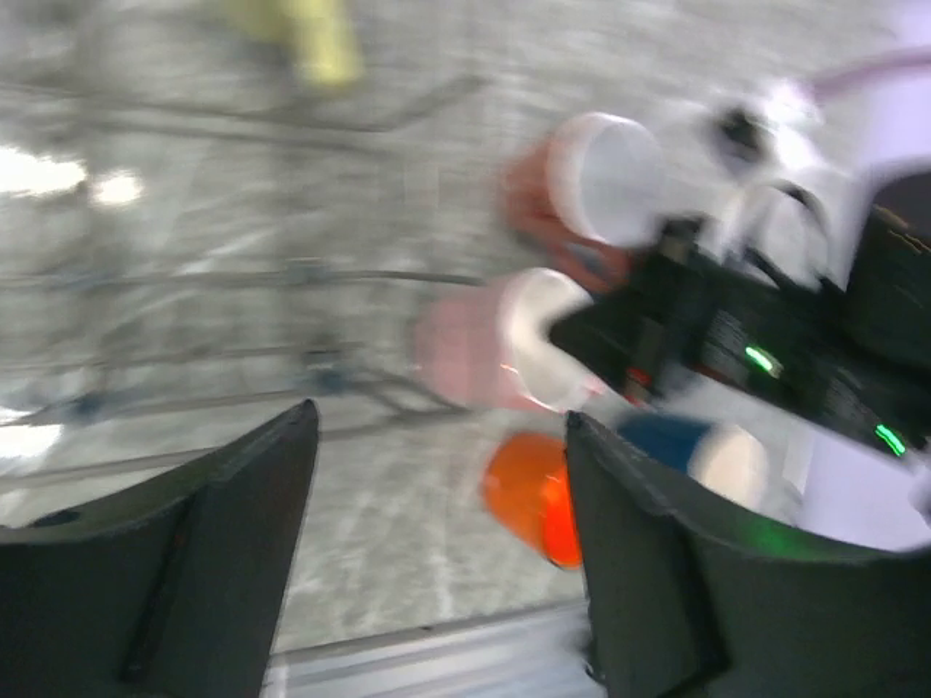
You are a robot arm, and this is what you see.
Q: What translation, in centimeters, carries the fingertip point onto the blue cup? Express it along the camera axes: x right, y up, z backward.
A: [21.6, -6.7, -31.1]
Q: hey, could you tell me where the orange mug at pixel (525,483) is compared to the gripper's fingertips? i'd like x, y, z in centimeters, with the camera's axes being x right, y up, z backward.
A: [5.2, -7.9, -27.0]
